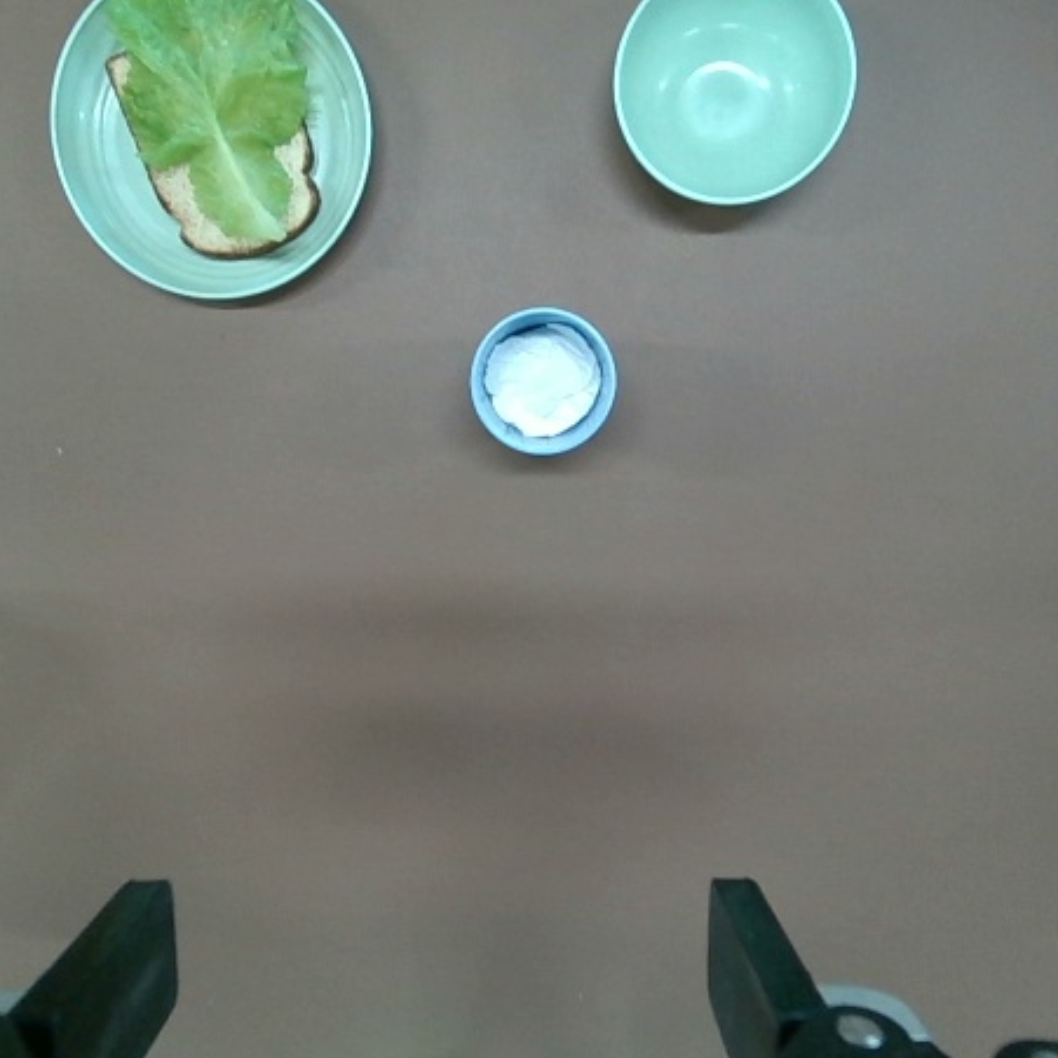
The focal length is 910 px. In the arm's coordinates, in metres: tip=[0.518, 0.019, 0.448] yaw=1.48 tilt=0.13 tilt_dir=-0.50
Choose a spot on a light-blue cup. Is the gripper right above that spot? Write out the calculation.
Light-blue cup: pixel (533, 317)
Where the gripper would land: (522, 508)
Gap right in the picture: about 0.010 m
Gap up in the picture: about 0.120 m
Picture right, in the arm's axes = (cos(yaw), sin(yaw)) = (cos(1.48), sin(1.48)) = (0.091, 0.996)
Picture up, in the arm's axes = (-sin(yaw), cos(yaw)) = (-0.996, 0.091)
Move = gap right * picture right + gap up * picture up = 0.010 * (0.091, 0.996) + 0.120 * (-0.996, 0.091) = (-0.119, 0.021) m
New position = tip + move = (0.518, 0.019) + (-0.119, 0.021) = (0.399, 0.040) m
Length of the move = sqrt((-0.119)^2 + 0.021^2) = 0.121 m
Lined up (within 0.02 m)? 0.121 >= 0.02, so no
